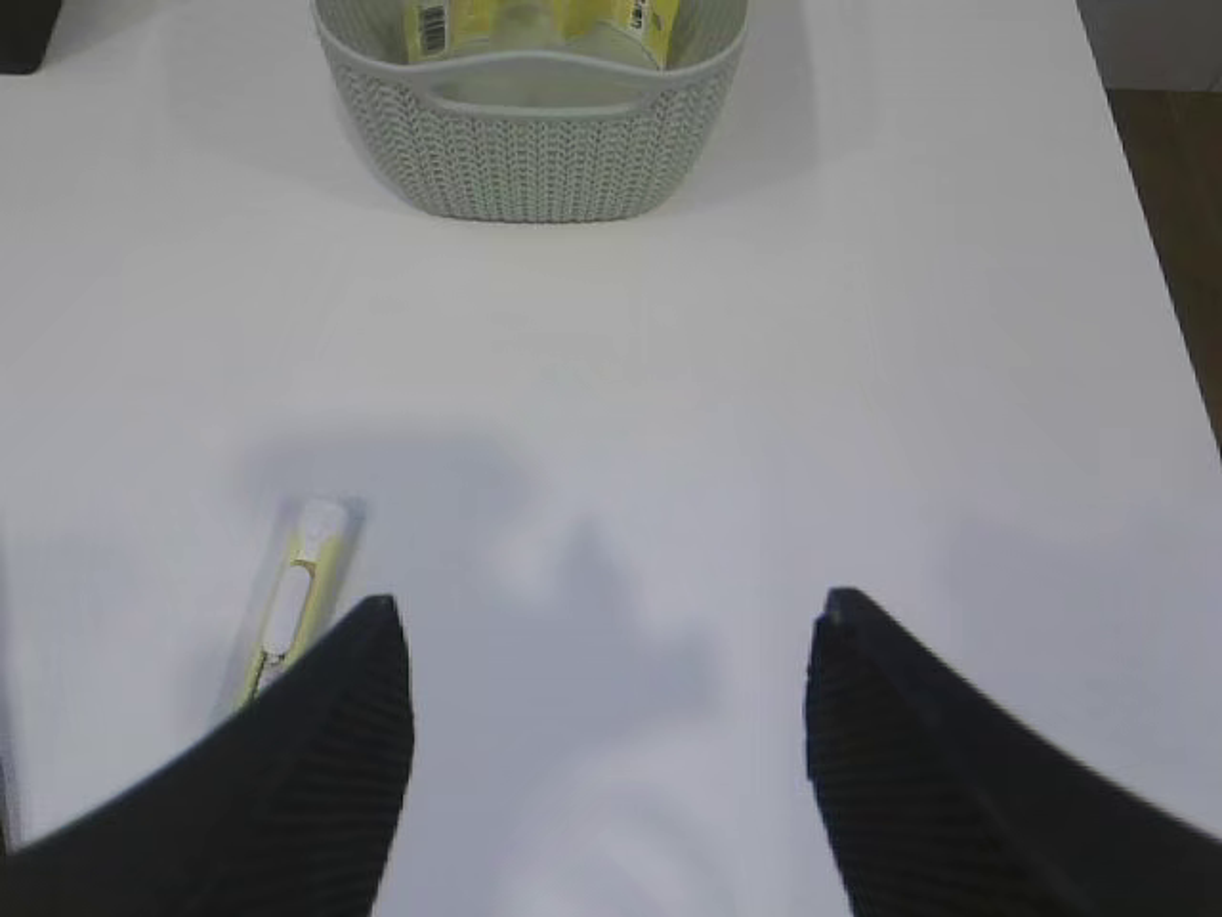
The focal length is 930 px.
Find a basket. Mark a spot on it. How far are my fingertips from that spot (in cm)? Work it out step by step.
Where the fingertips would meet: pixel (605, 619), depth ≈ 12.1 cm
Basket: pixel (506, 163), depth ≈ 33.7 cm
Ahead = object depth − fingertip depth = 33.7 − 12.1 = 21.6 cm
Right of the fingertips ≈ -3.8 cm
Down from the fingertips ≈ -11.9 cm
Straight-line distance = √(ahead² + right² + down²) = √(21.6² + (-3.8)² + (-11.9)²) = 25.0 cm
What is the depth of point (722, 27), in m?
0.353
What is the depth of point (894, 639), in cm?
10.2
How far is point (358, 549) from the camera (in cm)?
32.0
